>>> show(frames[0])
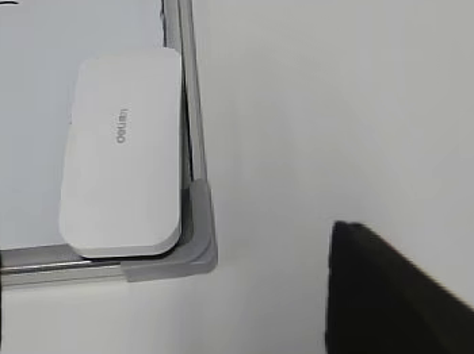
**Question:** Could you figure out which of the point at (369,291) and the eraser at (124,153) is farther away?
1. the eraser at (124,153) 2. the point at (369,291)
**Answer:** 1

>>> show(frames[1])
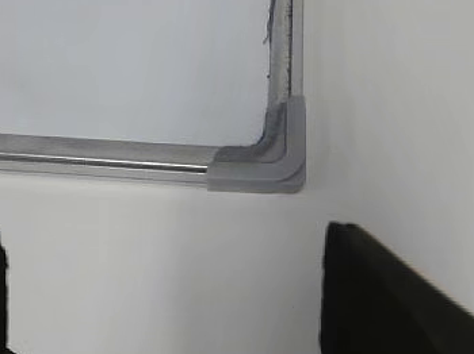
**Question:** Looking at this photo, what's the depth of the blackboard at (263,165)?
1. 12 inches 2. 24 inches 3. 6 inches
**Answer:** 1

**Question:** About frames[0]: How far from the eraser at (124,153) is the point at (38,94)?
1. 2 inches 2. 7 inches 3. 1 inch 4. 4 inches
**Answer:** 4

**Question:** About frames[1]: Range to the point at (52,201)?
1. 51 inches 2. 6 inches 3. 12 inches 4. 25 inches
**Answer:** 3

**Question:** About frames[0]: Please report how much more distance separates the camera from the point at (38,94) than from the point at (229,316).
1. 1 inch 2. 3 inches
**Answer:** 2

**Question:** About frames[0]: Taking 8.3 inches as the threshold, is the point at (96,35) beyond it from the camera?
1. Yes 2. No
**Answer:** 1

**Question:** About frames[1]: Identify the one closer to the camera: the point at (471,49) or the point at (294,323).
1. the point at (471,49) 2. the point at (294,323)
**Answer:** 2

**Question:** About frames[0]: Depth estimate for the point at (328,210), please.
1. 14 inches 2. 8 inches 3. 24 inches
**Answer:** 1

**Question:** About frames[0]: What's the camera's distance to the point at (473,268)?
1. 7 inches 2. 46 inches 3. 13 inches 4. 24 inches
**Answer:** 3

